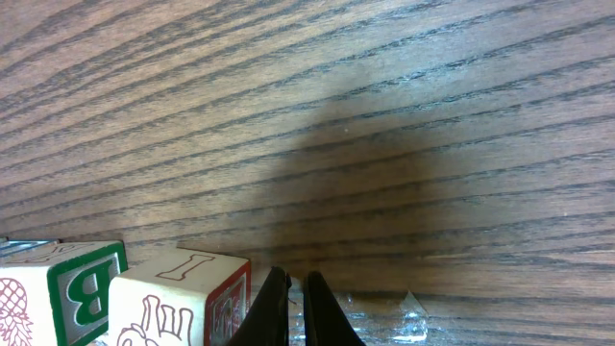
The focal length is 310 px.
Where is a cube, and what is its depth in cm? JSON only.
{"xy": [180, 296], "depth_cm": 8.1}
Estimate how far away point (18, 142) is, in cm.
13.0
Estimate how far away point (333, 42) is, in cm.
9.7
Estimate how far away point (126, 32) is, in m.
0.114
